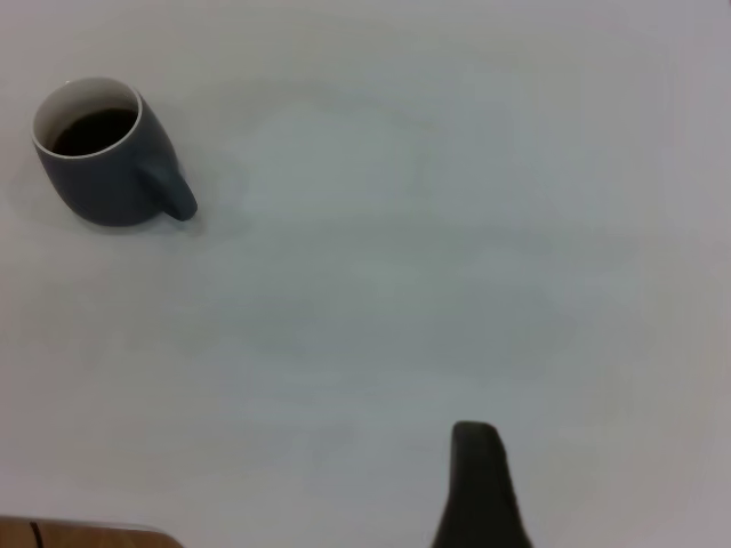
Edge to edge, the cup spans 0.090 m.
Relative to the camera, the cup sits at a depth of 0.505 m.
